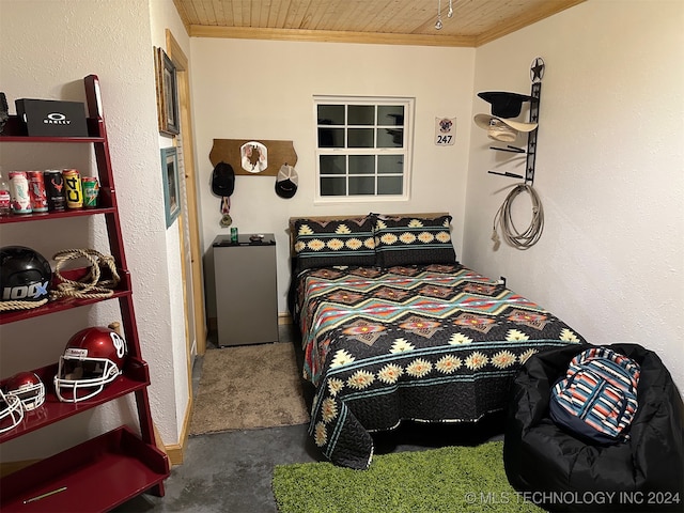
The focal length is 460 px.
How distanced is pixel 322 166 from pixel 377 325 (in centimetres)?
199

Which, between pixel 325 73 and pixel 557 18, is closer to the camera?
pixel 557 18

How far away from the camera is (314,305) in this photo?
296 centimetres

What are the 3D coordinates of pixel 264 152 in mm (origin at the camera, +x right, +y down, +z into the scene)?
(-640, -861, 3816)

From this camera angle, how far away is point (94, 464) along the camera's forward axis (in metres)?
2.02

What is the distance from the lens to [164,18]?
7.70 ft

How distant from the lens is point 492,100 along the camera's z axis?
3102mm

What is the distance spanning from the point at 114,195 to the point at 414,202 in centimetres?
286

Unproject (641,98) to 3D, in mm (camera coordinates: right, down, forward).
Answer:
(1497, -787, 2307)

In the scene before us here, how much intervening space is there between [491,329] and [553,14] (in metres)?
2.06

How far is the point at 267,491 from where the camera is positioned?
2102 millimetres

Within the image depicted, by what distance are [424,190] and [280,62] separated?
164 cm

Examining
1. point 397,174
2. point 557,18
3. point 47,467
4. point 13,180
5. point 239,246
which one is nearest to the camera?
point 13,180

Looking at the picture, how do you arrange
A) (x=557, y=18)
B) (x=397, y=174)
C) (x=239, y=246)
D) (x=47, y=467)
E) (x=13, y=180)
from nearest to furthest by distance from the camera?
(x=13, y=180) < (x=47, y=467) < (x=557, y=18) < (x=239, y=246) < (x=397, y=174)

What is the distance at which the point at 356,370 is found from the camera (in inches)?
87.1

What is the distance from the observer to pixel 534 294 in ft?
10.6

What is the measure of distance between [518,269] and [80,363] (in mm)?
2846

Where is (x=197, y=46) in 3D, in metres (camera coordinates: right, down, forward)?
(-1.12, -1.63, 3.58)

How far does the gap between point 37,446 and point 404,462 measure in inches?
68.1

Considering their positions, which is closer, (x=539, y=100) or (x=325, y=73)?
(x=539, y=100)

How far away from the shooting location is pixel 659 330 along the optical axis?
2236 mm

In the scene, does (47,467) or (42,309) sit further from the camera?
(47,467)

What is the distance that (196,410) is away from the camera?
2748 millimetres
